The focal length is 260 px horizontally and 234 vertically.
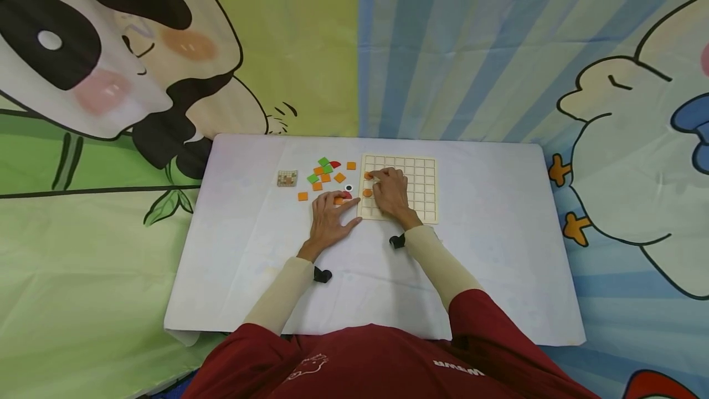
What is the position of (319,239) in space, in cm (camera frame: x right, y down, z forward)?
(-9.1, 10.8, 63.2)

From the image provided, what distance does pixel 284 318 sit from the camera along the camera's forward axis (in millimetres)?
484

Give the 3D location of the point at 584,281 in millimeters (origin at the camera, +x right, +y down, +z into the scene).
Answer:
(573, 228, 654)

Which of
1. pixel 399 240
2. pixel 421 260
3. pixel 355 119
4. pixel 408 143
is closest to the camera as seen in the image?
pixel 421 260

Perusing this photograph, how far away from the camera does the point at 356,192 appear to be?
2.398 feet

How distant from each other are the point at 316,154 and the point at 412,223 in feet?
1.225

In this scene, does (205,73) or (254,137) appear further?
(254,137)

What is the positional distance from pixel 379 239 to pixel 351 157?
10.97 inches

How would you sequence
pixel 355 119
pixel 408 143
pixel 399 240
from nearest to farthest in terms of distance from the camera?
1. pixel 399 240
2. pixel 355 119
3. pixel 408 143

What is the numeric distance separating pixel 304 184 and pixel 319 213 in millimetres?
128

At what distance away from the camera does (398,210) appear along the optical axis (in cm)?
61.6

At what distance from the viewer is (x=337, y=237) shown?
652 mm

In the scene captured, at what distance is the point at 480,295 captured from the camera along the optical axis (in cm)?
42.3

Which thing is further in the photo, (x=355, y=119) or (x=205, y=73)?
(x=355, y=119)

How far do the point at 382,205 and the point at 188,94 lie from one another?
561 millimetres

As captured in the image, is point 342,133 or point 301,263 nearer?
point 301,263

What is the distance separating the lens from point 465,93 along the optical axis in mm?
601

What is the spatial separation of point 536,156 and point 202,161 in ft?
3.193

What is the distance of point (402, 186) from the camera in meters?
0.661

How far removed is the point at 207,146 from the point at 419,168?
0.621 meters

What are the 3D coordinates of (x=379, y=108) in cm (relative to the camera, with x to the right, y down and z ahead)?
(5.6, -25.6, 65.1)

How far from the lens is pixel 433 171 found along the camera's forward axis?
74.8cm

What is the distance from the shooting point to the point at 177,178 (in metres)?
0.673
